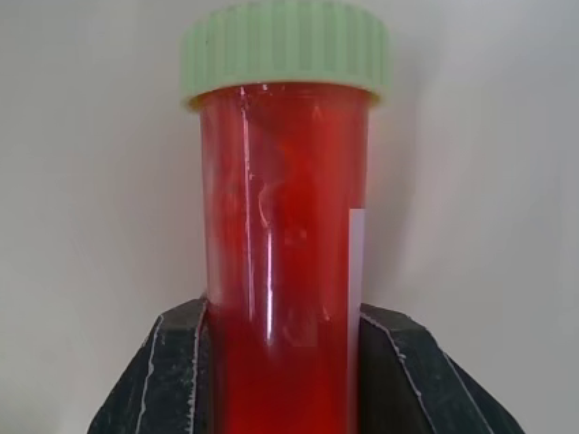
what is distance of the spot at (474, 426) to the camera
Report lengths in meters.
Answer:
0.064 meters
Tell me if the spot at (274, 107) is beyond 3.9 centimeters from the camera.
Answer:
Yes
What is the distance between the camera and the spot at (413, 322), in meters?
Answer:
0.086 meters
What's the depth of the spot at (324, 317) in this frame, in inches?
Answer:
3.2 inches
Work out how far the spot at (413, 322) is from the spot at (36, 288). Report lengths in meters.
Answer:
0.074 meters
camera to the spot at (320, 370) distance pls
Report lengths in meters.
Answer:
0.081 meters
